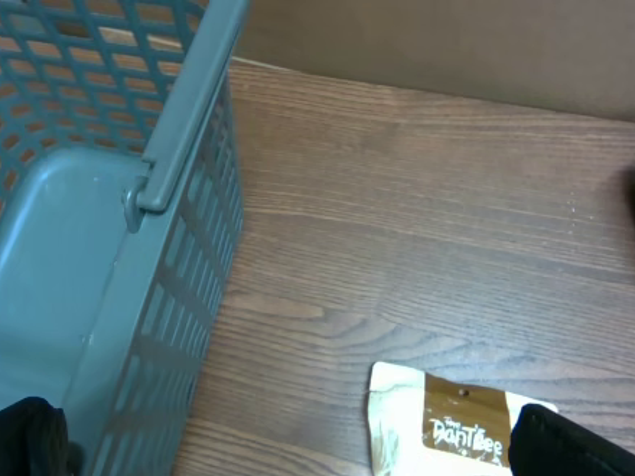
Give the distance from the end effector fingertips to the packet.
12.4 inches.
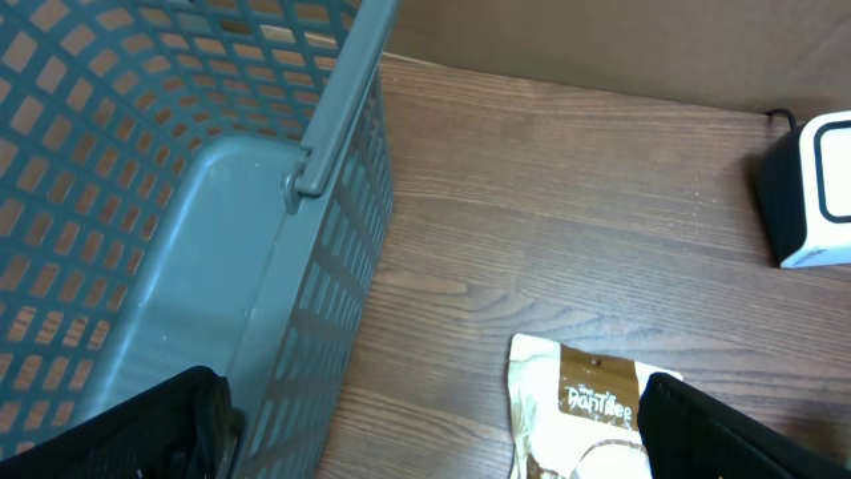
Give the distance from the end effector fingertips to the packet.
12.4 inches.
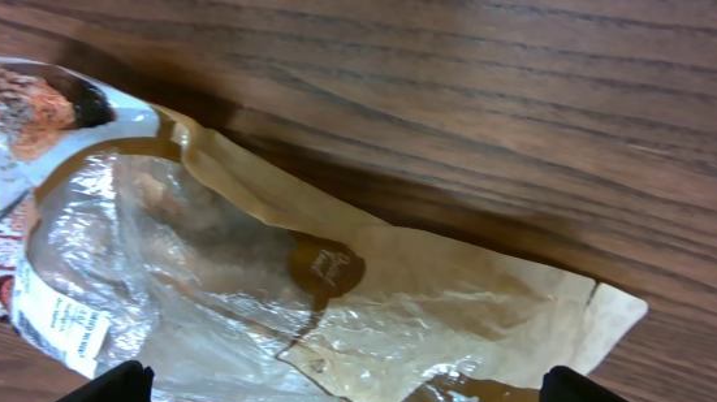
Give the distance from the end effector fingertips to the white label @ column 61, row 325.
4.2 inches.
